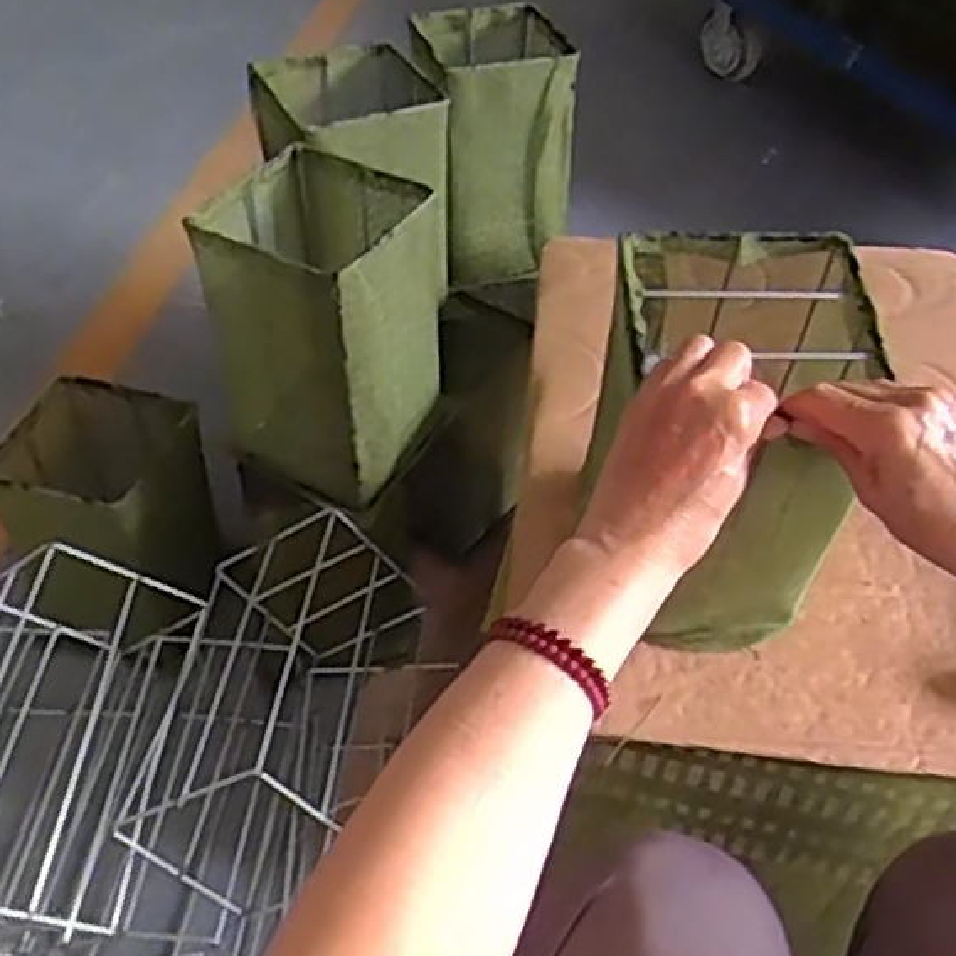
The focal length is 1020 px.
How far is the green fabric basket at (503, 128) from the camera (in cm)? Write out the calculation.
Edges: (483, 6), (528, 276)
Real size ≈ 29.4 cm
Size in pixels = √((528 - 483)² + (276 - 6)²) = 274 px
Depth = focal length × real size / size in pixels = 1020 × 29.4 / 274 = 109.4 cm
